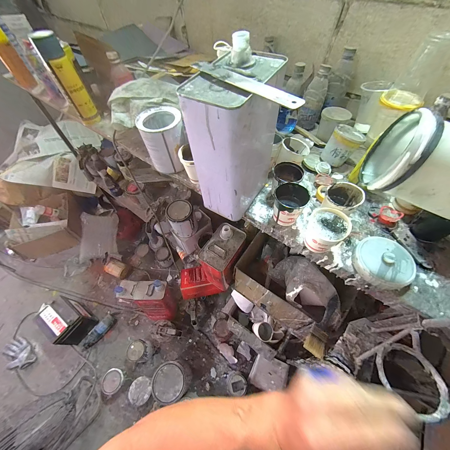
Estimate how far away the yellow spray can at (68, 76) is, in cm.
61.4
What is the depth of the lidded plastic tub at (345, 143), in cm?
52.0
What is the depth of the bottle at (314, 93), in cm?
60.5
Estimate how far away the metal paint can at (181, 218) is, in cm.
81.6
